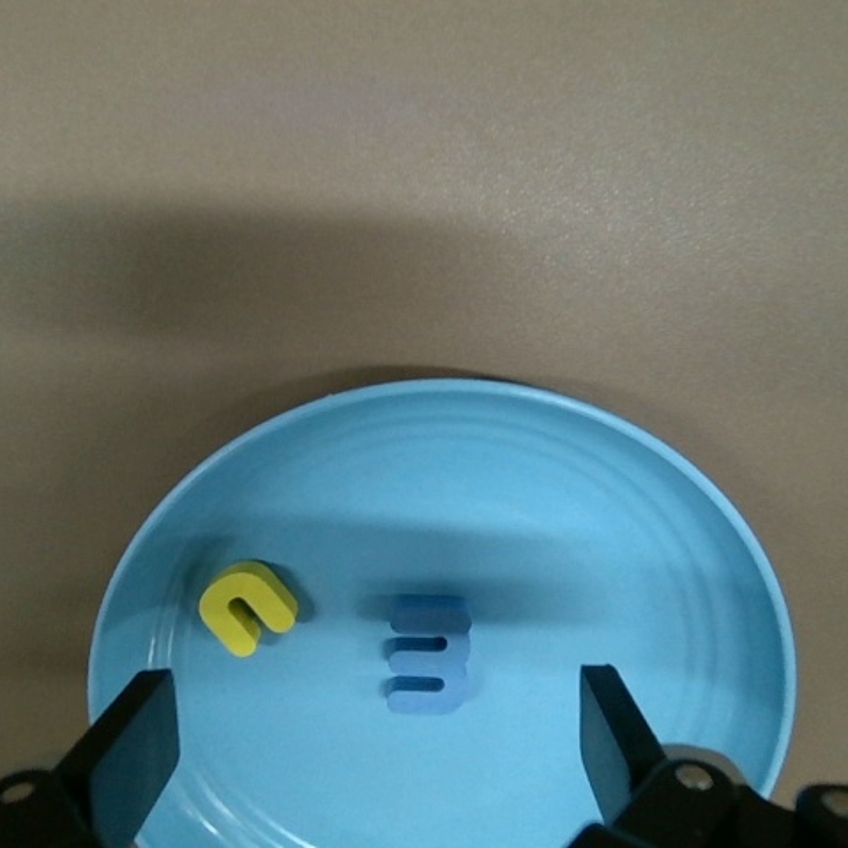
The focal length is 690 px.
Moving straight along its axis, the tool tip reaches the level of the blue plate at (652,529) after 3.2 centimeters.
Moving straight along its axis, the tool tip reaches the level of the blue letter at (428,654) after 3.7 centimeters.
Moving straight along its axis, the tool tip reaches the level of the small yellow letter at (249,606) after 4.1 centimeters.
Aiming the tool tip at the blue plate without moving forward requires 7.6 centimeters right and 2.7 centimeters up.
